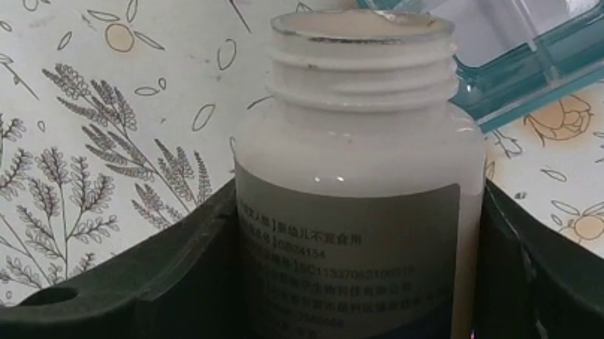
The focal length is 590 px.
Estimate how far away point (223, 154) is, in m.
0.195
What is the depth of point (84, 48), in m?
0.181
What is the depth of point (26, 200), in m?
0.216
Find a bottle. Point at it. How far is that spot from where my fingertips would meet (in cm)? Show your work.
Where the fingertips would meet: pixel (362, 185), depth ~ 14.9 cm
Bottle: pixel (359, 166), depth ~ 9.8 cm
Ahead = object depth - fingertip depth = 9.8 - 14.9 = -5.1 cm
Right of the fingertips ~ 0.0 cm
Down from the fingertips ~ -1.0 cm
Total distance = sqrt(ahead**2 + right**2 + down**2) = sqrt((-5.1)**2 + 0.0**2 + (-1.0)**2) = 5.2 cm
